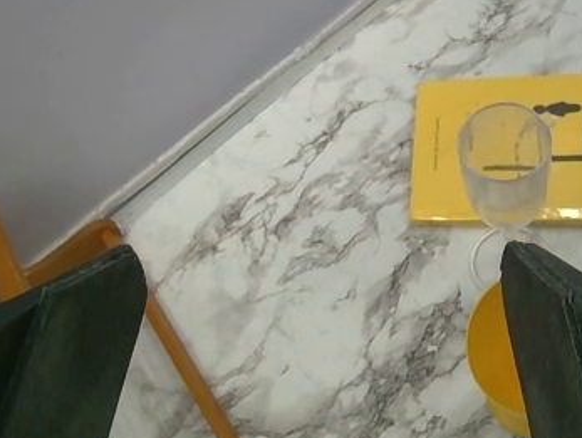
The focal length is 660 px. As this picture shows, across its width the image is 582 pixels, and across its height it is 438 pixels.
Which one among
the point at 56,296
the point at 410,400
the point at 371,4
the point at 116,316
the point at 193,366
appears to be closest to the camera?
the point at 56,296

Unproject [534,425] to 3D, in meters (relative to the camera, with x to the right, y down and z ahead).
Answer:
(0.047, 0.040, 0.126)

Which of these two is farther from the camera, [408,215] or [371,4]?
[371,4]

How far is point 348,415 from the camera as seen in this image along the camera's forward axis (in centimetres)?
54.5

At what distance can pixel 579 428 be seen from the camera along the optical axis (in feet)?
0.33

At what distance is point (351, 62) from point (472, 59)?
0.13m

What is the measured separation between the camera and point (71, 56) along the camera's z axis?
57.4 centimetres

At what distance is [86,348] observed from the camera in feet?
0.40

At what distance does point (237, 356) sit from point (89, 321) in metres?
0.48

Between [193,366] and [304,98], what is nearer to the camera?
[193,366]

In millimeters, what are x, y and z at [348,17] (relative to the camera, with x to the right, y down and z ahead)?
(64, -224, 716)

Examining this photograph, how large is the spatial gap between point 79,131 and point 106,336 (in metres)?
0.54

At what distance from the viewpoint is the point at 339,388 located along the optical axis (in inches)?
21.89

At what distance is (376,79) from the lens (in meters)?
0.67

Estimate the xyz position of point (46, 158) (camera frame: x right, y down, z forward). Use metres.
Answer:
(-0.226, -0.057, 0.630)

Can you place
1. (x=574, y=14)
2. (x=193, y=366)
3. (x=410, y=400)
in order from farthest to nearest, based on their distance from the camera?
(x=574, y=14) → (x=193, y=366) → (x=410, y=400)

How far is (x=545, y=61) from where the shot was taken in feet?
2.02

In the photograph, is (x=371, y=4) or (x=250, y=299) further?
(x=371, y=4)

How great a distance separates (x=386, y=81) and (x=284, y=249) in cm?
20.3

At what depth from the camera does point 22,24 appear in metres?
0.53

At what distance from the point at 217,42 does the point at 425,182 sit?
9.86 inches

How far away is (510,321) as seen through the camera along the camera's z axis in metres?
0.14

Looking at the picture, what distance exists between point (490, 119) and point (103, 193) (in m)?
0.45
